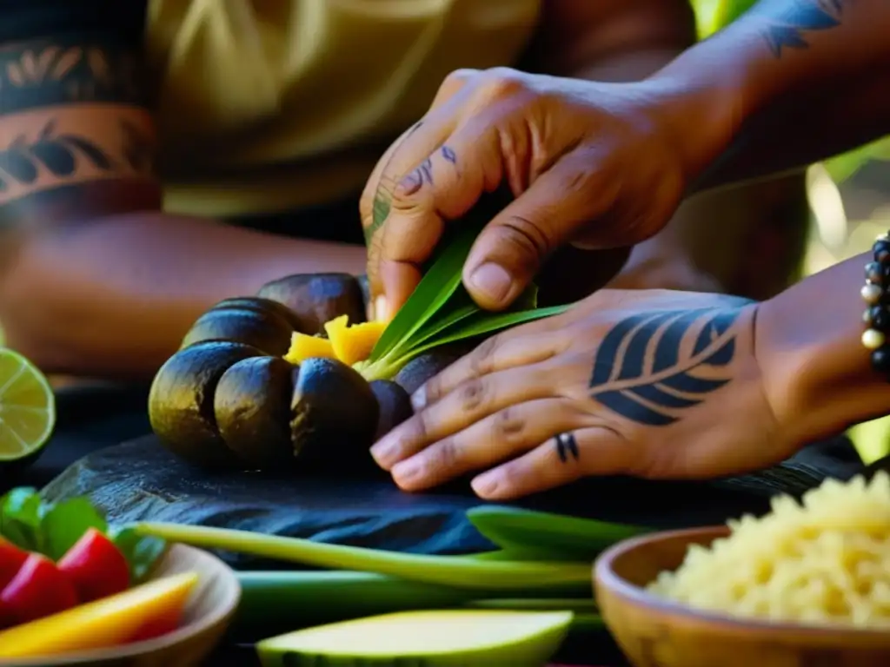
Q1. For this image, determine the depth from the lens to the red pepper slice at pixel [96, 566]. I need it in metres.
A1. About 0.687 metres

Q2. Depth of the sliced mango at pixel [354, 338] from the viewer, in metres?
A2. About 0.940 metres

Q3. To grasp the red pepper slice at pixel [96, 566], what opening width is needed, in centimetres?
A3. About 2.5 centimetres

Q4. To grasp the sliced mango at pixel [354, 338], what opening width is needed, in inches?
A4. About 1.0 inches

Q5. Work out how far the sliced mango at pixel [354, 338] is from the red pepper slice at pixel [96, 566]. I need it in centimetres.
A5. About 28.1 centimetres

